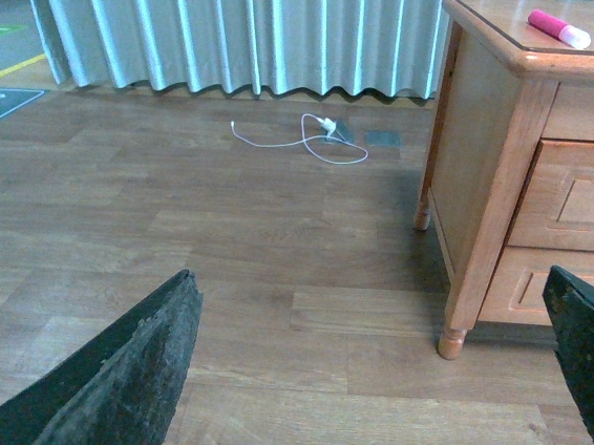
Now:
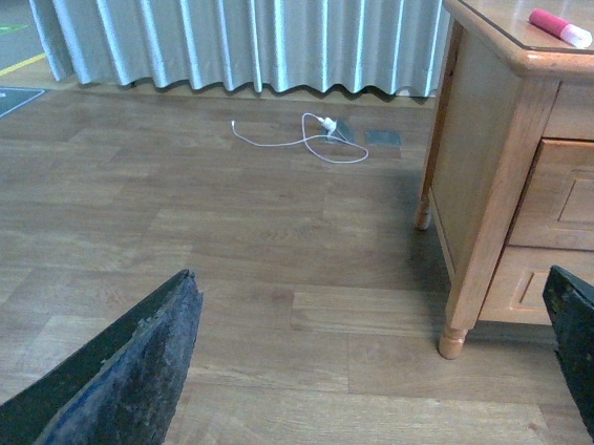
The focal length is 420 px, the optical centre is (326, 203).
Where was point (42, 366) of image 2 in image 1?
[41, 367]
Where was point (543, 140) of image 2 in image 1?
[541, 140]
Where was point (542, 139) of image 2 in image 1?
[540, 139]
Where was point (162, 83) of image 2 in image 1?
[159, 86]
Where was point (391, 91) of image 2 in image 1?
[391, 94]
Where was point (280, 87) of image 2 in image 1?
[279, 89]
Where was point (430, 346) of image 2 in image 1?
[430, 347]
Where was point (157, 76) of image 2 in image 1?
[155, 78]
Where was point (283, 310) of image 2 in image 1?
[283, 310]
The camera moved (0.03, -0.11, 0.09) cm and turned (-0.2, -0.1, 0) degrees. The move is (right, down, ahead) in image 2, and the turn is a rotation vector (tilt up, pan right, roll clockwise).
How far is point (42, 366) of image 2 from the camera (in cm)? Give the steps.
Match in image 1: (41, 367)
Lens distortion: small
With the camera's turn undone = (41, 367) rotated by (0.2, 0.1, 0) degrees = (42, 365)
Disparity in y = 365 - 366 = -1 px, too small to triangulate
Depth by eye: about 67.2 cm
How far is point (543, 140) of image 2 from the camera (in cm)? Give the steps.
Match in image 1: (541, 140)
Lens distortion: small
With the camera's turn undone = (541, 140) rotated by (0.2, 0.1, 0) degrees = (542, 138)
Disparity in y = 138 - 140 = -2 px, too small to triangulate
Depth by eye: about 45.5 cm
